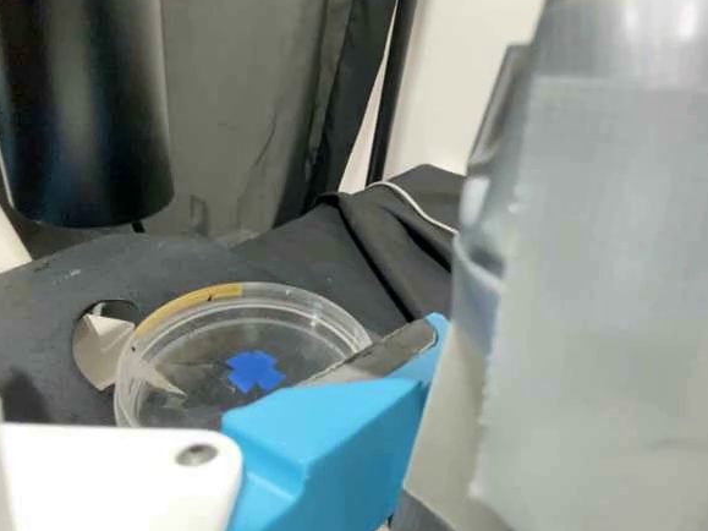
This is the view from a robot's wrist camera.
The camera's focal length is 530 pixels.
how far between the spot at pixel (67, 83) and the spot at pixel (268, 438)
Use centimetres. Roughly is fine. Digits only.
11
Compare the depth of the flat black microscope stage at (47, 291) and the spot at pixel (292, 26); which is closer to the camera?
flat black microscope stage at (47, 291)
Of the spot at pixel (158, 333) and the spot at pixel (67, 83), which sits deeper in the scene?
spot at pixel (158, 333)
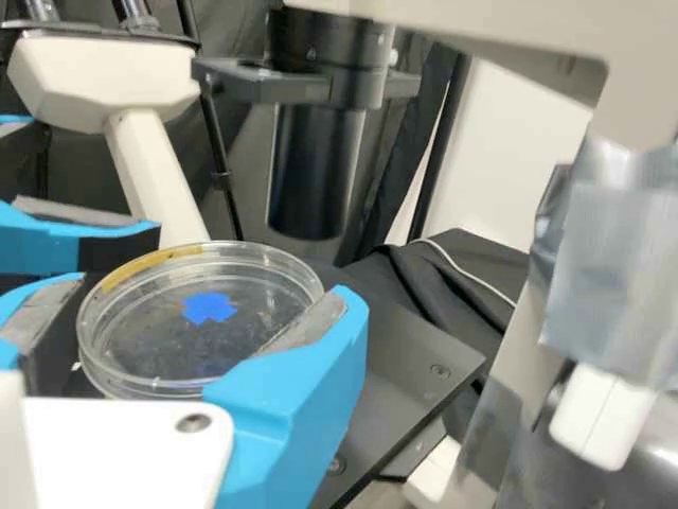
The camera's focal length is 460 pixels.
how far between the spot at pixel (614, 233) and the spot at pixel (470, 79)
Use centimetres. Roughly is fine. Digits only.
99
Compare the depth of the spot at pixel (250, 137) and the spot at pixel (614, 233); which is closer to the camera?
spot at pixel (614, 233)
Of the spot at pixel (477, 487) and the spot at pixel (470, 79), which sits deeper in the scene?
spot at pixel (470, 79)
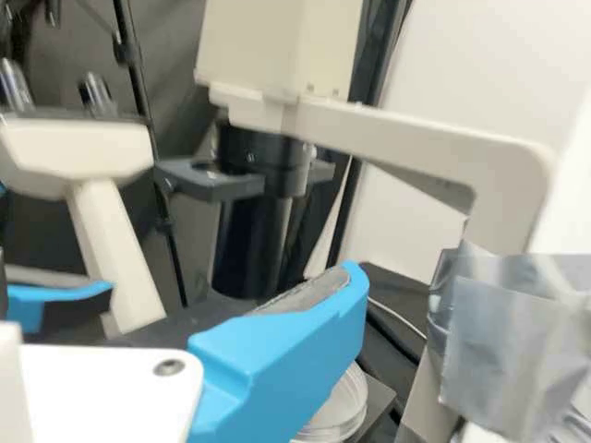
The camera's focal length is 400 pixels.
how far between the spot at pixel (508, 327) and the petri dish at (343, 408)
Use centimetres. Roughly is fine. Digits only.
18
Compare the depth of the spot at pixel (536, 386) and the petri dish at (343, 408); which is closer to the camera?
spot at pixel (536, 386)
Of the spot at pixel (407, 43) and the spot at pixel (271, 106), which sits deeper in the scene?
spot at pixel (407, 43)
